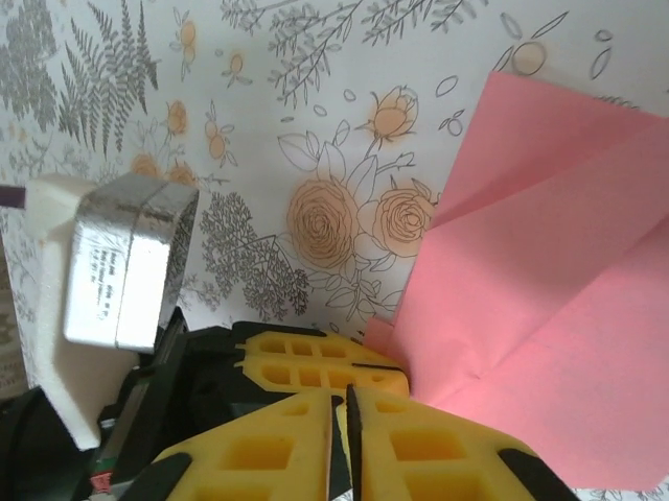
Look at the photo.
The image puts pixel (x=590, y=173) at a depth of 0.114 m.
When pixel (x=350, y=406) and the paper located at (x=544, y=261) are compared by distance to the camera, the closer is pixel (x=350, y=406).
The distance from the camera to the white mount located at (x=54, y=303) is 0.106 m.
Measured point to point, the white mount located at (x=54, y=303) and the paper located at (x=544, y=261) are 0.139 m apart.
Weighing pixel (x=167, y=366) against pixel (x=8, y=275) for camera distance, the nearer is pixel (x=167, y=366).
